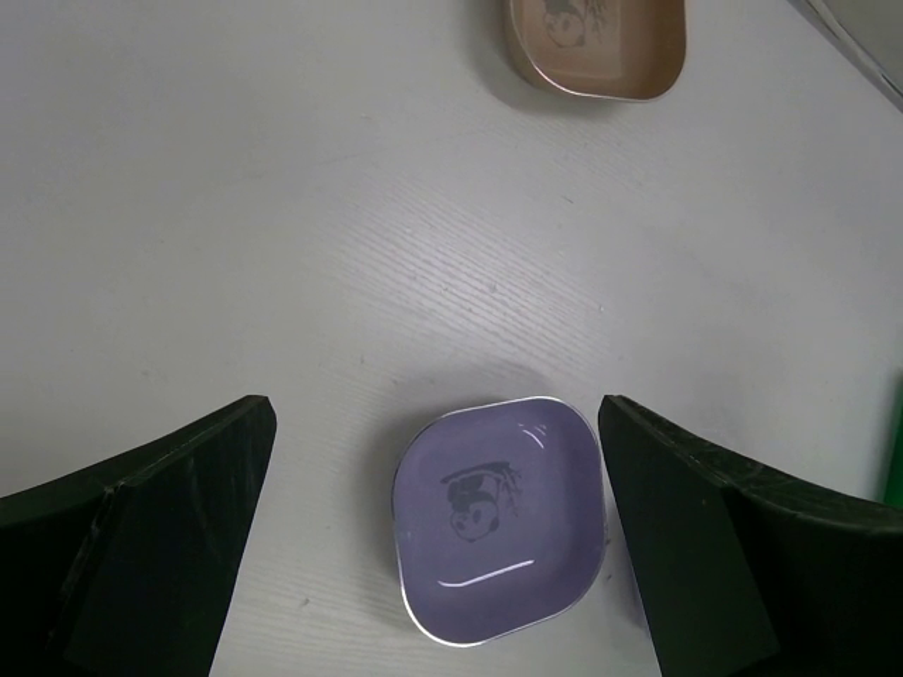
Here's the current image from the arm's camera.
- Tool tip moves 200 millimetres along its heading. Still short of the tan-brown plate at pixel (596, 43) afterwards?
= yes
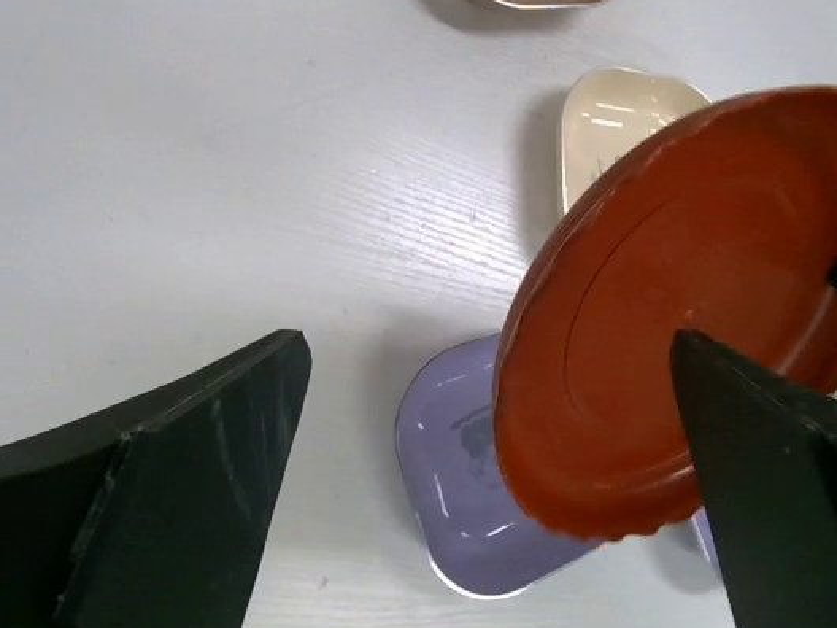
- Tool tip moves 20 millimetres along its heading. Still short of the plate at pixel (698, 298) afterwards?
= yes
